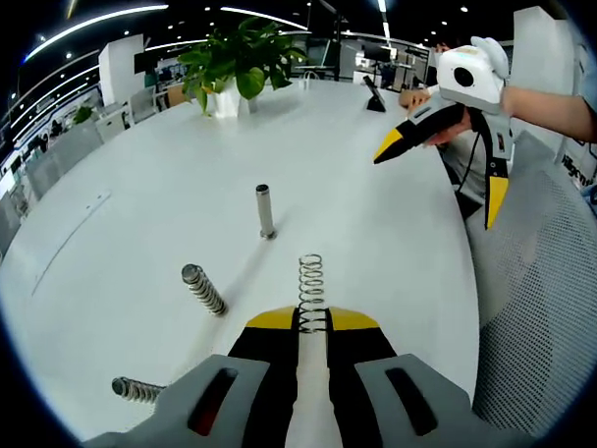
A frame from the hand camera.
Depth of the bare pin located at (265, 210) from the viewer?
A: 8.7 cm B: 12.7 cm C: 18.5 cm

C

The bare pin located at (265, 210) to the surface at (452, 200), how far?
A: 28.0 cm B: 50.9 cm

A

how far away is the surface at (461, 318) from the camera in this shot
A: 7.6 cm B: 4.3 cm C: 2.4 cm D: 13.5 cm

D

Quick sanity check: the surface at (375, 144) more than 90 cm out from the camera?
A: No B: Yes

A

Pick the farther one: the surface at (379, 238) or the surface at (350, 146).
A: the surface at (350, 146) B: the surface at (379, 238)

A

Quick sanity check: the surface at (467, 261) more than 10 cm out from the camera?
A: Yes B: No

A

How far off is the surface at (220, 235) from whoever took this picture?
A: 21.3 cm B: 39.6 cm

A

